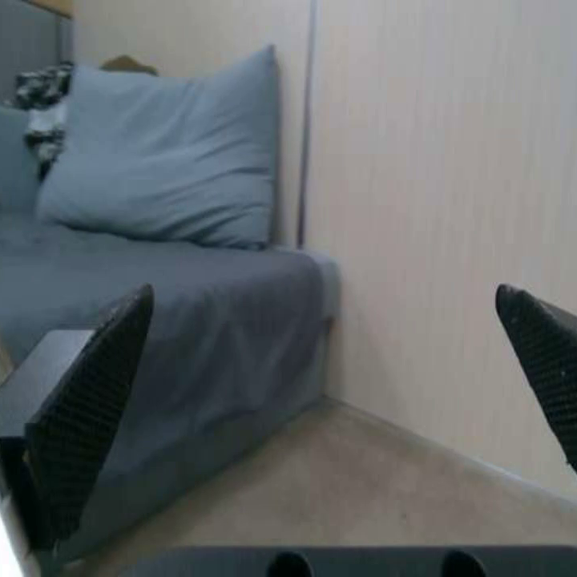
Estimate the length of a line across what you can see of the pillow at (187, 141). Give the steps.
True span ≈ 61.3 cm
Edge pixels: (66, 131), (276, 149)
Span in the image = √((276 − 66)² + (149 − 131)²) = 211 px
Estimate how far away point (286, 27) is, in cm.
104.1
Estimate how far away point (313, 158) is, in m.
1.049
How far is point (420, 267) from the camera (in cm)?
91.9
